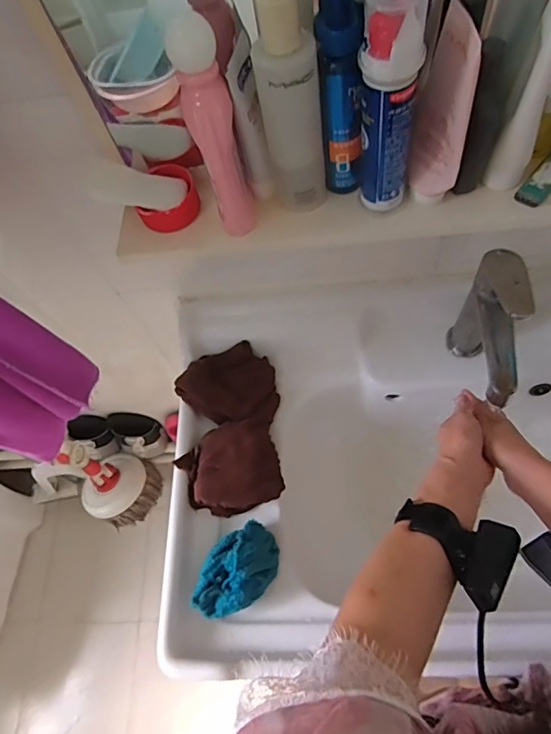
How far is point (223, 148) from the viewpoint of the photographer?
36.5cm

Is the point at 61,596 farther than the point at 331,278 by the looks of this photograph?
Yes

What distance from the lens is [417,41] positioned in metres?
0.319

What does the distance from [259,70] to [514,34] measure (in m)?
0.209

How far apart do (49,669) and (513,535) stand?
4.398 feet

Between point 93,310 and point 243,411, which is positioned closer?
point 243,411

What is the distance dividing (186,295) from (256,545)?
353 millimetres

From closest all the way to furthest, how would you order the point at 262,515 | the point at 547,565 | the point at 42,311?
1. the point at 547,565
2. the point at 262,515
3. the point at 42,311

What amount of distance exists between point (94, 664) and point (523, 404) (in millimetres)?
1246

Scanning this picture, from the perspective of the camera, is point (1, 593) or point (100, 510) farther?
point (1, 593)

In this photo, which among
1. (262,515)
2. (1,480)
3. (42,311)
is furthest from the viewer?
(1,480)

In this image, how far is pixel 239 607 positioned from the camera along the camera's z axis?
1.825ft

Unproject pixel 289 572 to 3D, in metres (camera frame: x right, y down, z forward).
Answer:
(0.017, 0.250, 0.599)

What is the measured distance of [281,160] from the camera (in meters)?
0.413

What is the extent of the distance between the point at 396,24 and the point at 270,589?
57.1cm

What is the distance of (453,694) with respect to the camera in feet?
1.384

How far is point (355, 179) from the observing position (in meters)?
0.446

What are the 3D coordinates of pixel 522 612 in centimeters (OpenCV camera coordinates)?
(27.7, 27.5, 54.9)

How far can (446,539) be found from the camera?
0.423 meters

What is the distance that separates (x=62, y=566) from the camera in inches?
53.53

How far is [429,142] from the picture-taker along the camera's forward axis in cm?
40.5

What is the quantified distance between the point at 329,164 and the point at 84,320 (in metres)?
0.874

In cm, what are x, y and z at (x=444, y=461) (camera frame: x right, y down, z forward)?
(16.7, 9.3, 48.1)
